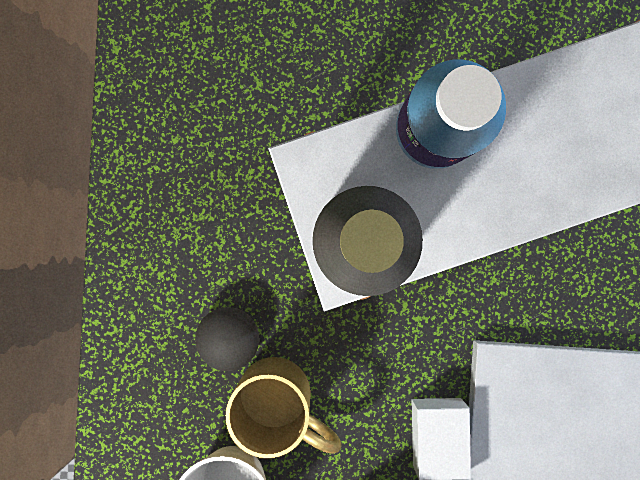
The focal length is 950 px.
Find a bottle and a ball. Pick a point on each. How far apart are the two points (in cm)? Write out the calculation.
Bottle: at (367, 240), depth ≈ 45.0 cm
Ball: at (227, 339), depth ≈ 81.7 cm
Gap in the image plane ≈ 13.3 cm
Depth gap = 81.7 - 45.0 = 36.7 cm
Distance = √(gap in the image plane² + depth gap²) = √(13.3² + 36.7²) = 39.0 cm
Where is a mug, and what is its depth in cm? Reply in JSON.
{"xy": [275, 411], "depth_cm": 87.0}
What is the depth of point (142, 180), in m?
0.87
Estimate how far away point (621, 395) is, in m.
0.85
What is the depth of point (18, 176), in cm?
115.3
